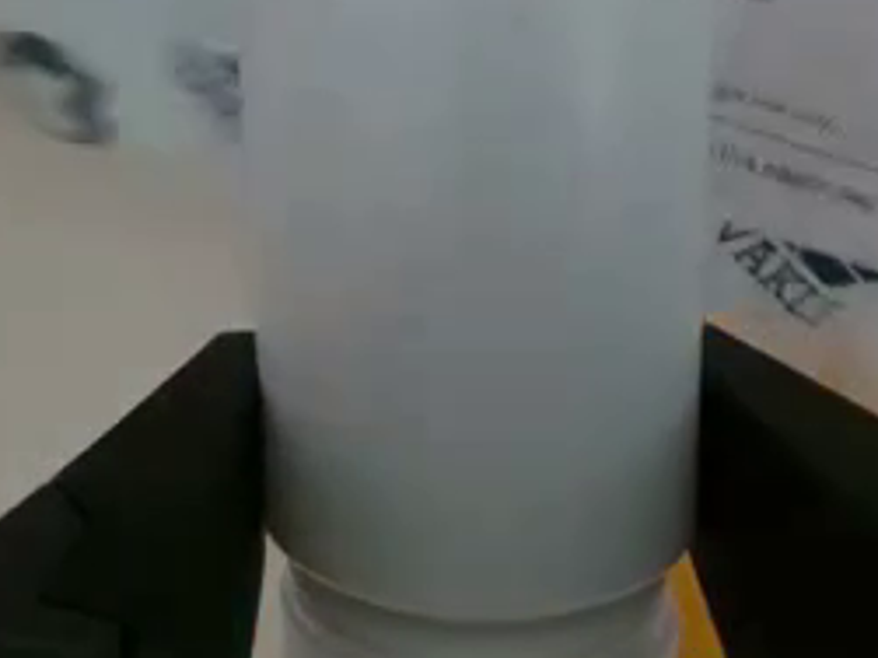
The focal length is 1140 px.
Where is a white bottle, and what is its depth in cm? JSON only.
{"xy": [477, 71], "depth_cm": 8.1}
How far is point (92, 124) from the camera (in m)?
0.178
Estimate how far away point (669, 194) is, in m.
0.088
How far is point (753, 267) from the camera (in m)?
0.158
